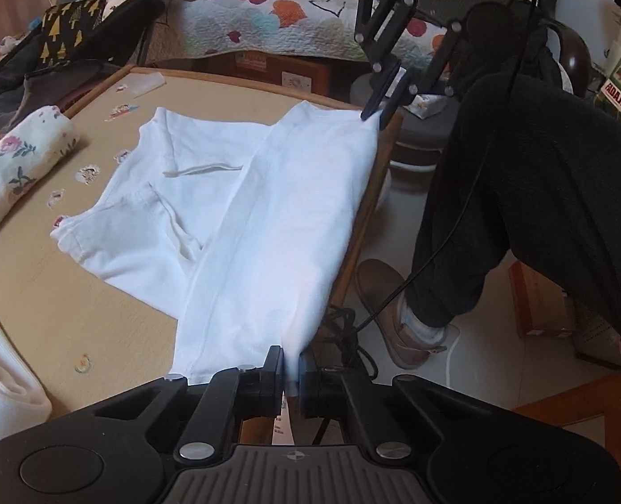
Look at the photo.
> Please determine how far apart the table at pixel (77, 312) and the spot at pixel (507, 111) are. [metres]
0.410 m.
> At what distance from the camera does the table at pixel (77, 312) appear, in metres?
0.189 m.
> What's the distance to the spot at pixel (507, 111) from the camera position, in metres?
0.270 m.
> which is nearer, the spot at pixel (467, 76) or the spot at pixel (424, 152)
The spot at pixel (467, 76).
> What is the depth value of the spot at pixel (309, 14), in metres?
0.757 m.
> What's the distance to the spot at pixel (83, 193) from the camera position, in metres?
0.248 m.
